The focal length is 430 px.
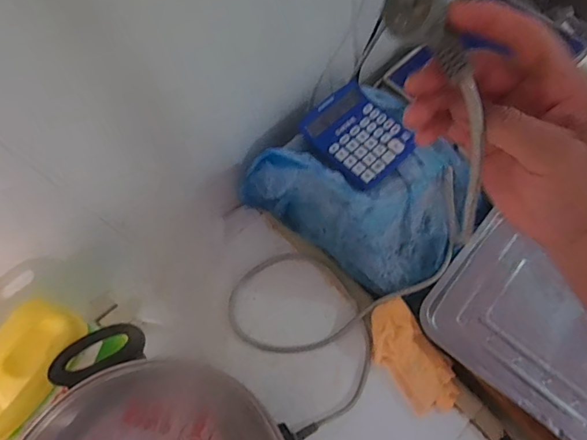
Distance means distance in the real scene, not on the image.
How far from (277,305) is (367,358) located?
0.528 ft

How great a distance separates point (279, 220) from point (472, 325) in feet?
1.159

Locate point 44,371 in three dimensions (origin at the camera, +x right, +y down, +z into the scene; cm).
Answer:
(-26.8, 16.4, 50.6)

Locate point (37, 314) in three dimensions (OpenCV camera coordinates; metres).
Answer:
(-0.276, 0.103, 0.505)

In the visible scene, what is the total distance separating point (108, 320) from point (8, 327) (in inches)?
7.39

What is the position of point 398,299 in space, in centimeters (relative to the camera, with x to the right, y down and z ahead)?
(15.8, 11.8, 63.4)

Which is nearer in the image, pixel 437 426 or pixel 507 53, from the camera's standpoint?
pixel 507 53

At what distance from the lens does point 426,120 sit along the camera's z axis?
0.256m

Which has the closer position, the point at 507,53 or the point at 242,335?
the point at 507,53

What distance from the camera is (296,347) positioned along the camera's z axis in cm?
66.6

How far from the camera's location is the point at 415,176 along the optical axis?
0.630 metres

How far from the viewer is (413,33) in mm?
239

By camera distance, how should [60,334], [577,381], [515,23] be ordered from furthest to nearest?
[577,381]
[60,334]
[515,23]

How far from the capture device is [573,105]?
0.231 meters

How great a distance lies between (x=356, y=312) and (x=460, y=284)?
165mm

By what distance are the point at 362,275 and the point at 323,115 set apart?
0.249m

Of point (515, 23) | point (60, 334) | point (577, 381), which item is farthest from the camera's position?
point (577, 381)

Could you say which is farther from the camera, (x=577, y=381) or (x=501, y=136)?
(x=577, y=381)

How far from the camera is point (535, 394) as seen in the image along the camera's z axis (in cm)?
60.2

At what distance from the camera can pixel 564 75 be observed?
0.750ft

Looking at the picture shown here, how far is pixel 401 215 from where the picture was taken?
2.067 feet

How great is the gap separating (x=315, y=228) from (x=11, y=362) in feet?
1.301

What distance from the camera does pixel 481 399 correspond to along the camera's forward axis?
24.62 inches
